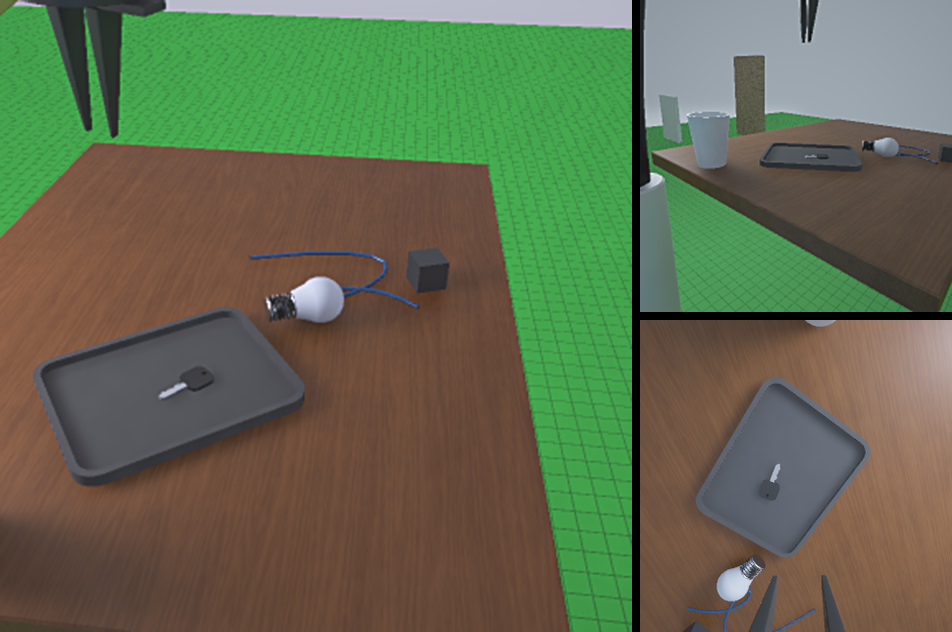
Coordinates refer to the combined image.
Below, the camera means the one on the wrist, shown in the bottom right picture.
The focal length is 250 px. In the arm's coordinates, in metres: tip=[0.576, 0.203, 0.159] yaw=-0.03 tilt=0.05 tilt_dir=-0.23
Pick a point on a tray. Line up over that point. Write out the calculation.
Tray: at (802, 475)
Going straight down, the gripper lands at: (795, 468)
Offset right in the image ≈ 0.009 m
Offset up in the image ≈ -0.010 m
Image right, in the arm's axes = (cos(yaw), sin(yaw)) = (cos(-0.03), sin(-0.03)) = (1.000, -0.030)
Image up, in the arm's axes = (-sin(yaw), cos(yaw)) = (0.030, 1.000)
Move = offset right · image right + offset up · image up = 0.009 · (1.000, -0.030) + (-0.010) · (0.030, 1.000) = (0.009, -0.010) m
Goal = tip + move = (0.576, 0.203) + (0.009, -0.010) = (0.585, 0.193) m
Distance to move = √(0.009² + (-0.010)²) = 0.013 m
Lined up before the move (within 0.02 m)? 0.013 < 0.02, so yes
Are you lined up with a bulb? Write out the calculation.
Bulb: at (739, 578)
Going straight down, the gripper lands at: (795, 468)
Offset right in the image ≈ -0.079 m
Offset up in the image ≈ -0.144 m
Image right, in the arm's axes = (cos(yaw), sin(yaw)) = (cos(-0.03), sin(-0.03)) = (1.000, -0.030)
Image up, in the arm's axes = (-sin(yaw), cos(yaw)) = (0.030, 1.000)
Move = offset right · image right + offset up · image up = -0.079 · (1.000, -0.030) + (-0.144) · (0.030, 1.000) = (-0.083, -0.142) m
Goal = tip + move = (0.576, 0.203) + (-0.083, -0.142) = (0.493, 0.061) m
Distance to move = √((-0.083)² + (-0.142)²) = 0.164 m
Lined up (within 0.02 m)? 0.164 ≥ 0.02, so no
